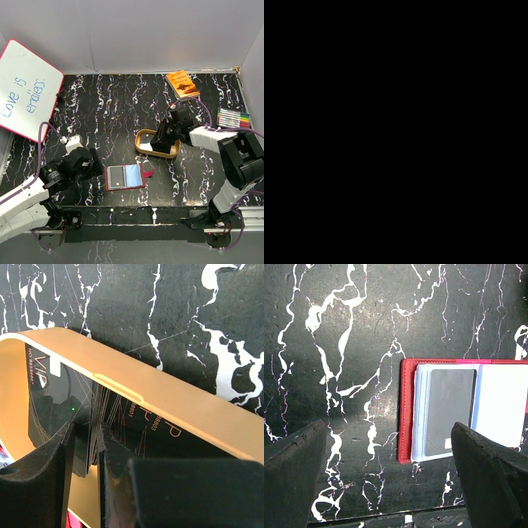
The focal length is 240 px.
Can you tell me the distance from the gripper's fingers to the gold tray near (x=193, y=412)?

Distance from the fingertips to the gold tray near (x=193, y=412): 7.3 centimetres.

